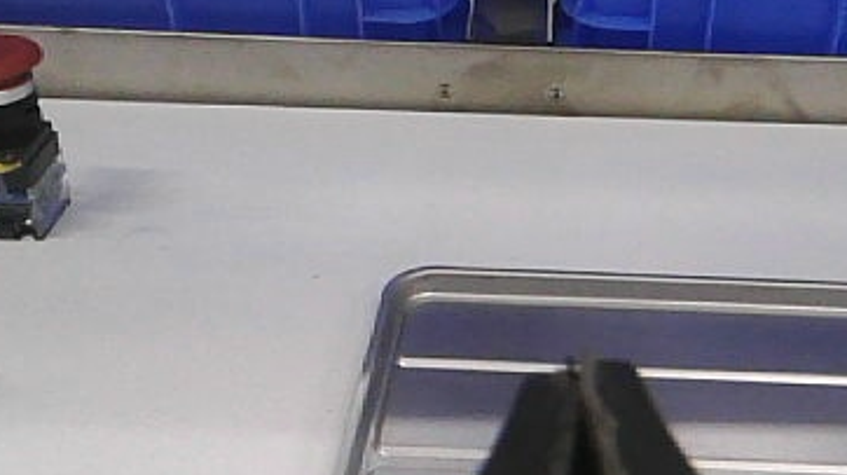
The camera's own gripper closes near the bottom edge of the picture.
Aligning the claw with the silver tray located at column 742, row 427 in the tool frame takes 6 centimetres to the right and 15 centimetres down.
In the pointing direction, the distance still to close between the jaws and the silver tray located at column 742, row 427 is 23 centimetres.
